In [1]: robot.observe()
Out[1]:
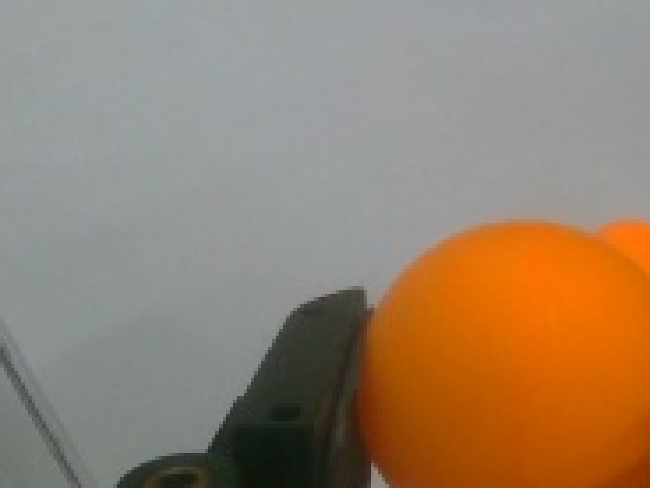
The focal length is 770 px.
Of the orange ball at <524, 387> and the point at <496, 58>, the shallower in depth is the orange ball at <524, 387>.
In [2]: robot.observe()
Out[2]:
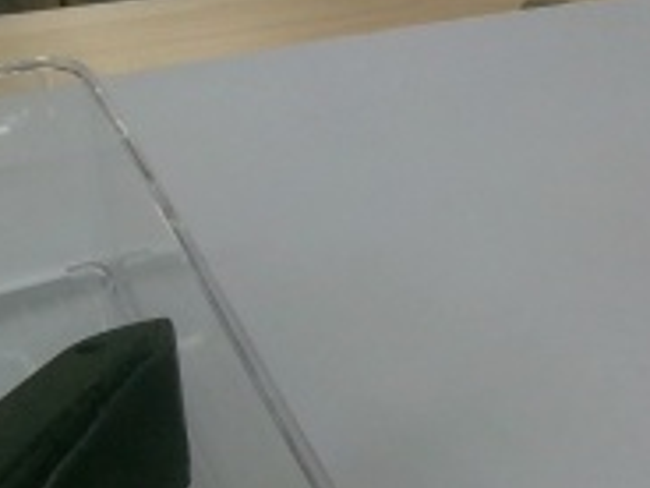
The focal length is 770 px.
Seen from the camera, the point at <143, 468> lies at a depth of 8 cm.
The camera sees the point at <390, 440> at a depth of 23 cm.
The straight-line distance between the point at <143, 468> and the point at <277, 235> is 21 cm.
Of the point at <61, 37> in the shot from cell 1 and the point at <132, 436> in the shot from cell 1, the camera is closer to the point at <132, 436> in the shot from cell 1.
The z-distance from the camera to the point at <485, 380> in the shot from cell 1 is 7 cm.
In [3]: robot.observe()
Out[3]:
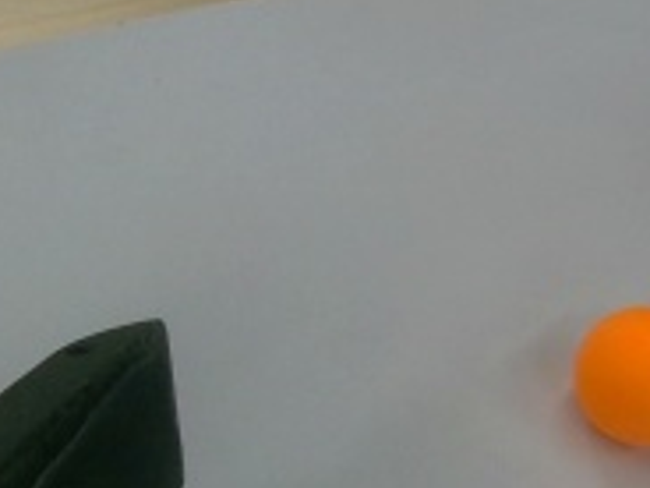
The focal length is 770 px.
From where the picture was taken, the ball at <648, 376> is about 19 cm away.
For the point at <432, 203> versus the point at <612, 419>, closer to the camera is the point at <612, 419>.
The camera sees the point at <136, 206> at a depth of 28 cm.
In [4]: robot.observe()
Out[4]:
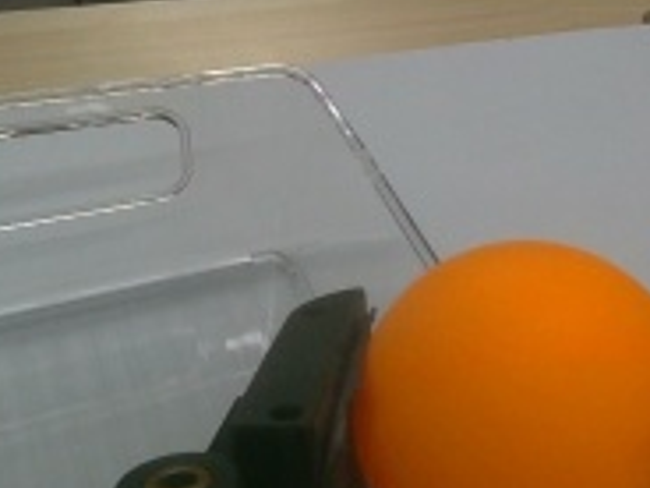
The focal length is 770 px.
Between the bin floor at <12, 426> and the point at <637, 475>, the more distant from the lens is the bin floor at <12, 426>.
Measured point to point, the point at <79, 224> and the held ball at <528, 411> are 20 cm apart.
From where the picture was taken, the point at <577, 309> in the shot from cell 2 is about 27 cm away.
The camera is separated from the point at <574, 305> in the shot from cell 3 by 26 cm.
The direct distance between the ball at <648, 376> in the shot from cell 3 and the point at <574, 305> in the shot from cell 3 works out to 6 cm.
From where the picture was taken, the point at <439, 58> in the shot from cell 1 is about 36 cm away.
